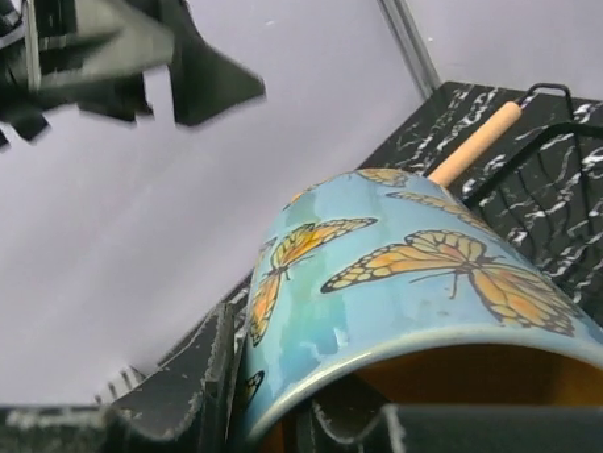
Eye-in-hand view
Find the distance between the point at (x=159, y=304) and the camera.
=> Approximately 84.5 cm.
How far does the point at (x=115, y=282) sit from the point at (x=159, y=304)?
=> Approximately 9.0 cm.
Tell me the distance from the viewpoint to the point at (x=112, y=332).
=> Approximately 81.7 cm.
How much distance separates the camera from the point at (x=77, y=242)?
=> Approximately 74.0 cm.
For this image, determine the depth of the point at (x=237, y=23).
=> Approximately 76.0 cm.
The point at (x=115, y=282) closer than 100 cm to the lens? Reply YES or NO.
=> YES.
